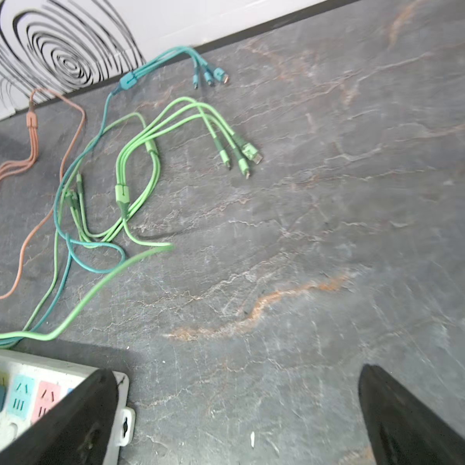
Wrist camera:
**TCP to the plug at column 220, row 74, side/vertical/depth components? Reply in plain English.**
I can touch the plug at column 220, row 74 with my fingertips by moving 1.6 centimeters left, 10.3 centimeters up and 29.4 centimeters forward.

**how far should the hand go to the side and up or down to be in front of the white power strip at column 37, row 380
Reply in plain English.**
Pointing the fingers straight at the white power strip at column 37, row 380 calls for a shift of 20.0 centimeters left and 15.7 centimeters down.

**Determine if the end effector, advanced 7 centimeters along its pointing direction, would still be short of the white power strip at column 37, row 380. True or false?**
True

